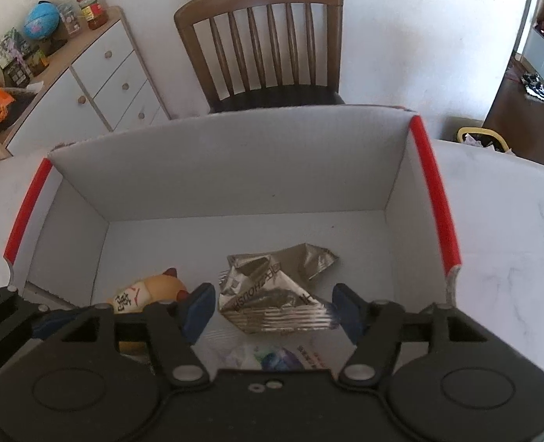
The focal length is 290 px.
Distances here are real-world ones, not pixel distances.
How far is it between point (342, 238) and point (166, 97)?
1035 millimetres

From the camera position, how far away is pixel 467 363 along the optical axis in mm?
51

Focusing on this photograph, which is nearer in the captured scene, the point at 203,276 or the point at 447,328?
the point at 447,328

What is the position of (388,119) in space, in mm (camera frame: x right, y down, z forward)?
(65, -57, 148)

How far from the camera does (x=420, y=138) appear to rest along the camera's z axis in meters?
0.14

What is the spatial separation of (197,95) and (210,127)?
37.60 inches

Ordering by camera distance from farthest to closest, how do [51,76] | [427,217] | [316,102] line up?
[316,102] > [51,76] > [427,217]

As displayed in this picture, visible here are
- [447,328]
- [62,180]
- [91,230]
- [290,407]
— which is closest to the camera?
[290,407]

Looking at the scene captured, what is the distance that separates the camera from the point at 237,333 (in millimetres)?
200

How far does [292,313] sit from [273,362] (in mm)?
32

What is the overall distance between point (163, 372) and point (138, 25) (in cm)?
103.8

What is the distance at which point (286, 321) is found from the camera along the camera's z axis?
0.486 feet

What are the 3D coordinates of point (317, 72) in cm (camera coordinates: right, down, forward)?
(13.8, -45.7, 80.3)

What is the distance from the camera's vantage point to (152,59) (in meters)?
0.85

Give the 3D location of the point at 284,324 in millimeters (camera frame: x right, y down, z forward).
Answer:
(6, 55, 148)

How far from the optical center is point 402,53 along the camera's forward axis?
73.0cm

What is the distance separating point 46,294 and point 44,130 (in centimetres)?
54.7

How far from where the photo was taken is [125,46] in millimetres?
731

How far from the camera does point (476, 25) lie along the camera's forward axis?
0.56 m

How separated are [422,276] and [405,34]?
0.85 meters

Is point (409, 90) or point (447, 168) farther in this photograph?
point (409, 90)

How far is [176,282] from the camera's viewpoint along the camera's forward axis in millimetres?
193

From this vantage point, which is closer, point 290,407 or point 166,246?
point 290,407
